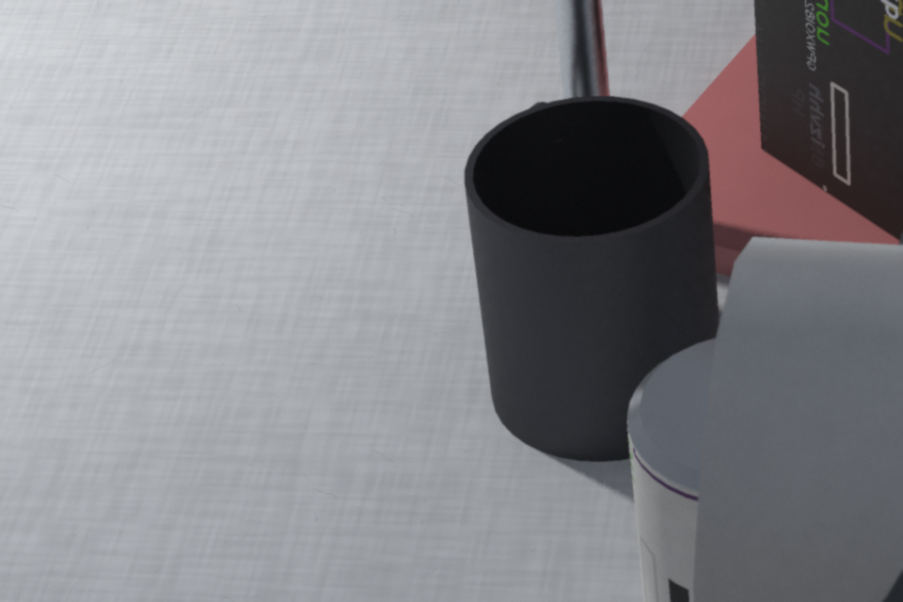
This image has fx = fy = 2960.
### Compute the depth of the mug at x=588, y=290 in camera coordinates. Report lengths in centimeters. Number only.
99.5

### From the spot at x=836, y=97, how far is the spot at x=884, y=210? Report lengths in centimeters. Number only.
4.6

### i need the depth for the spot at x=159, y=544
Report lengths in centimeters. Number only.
103.4

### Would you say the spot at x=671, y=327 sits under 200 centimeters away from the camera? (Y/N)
Y

